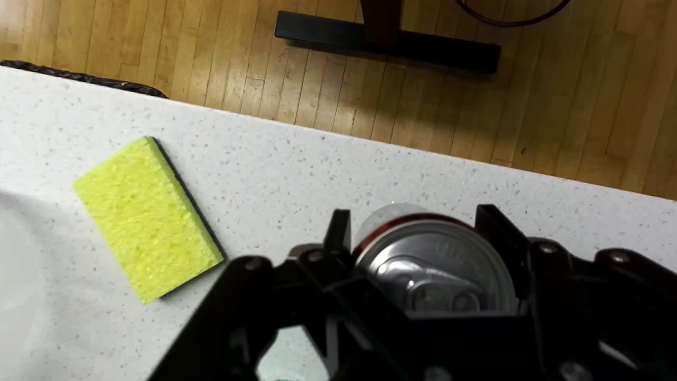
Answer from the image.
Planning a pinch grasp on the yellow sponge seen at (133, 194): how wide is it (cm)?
7.2 cm

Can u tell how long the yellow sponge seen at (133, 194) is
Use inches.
4.3 in

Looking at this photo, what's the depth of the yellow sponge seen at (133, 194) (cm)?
29.2 cm

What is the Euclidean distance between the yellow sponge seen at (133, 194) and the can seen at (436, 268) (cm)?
24.8 cm

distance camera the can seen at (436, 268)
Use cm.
13.3 cm

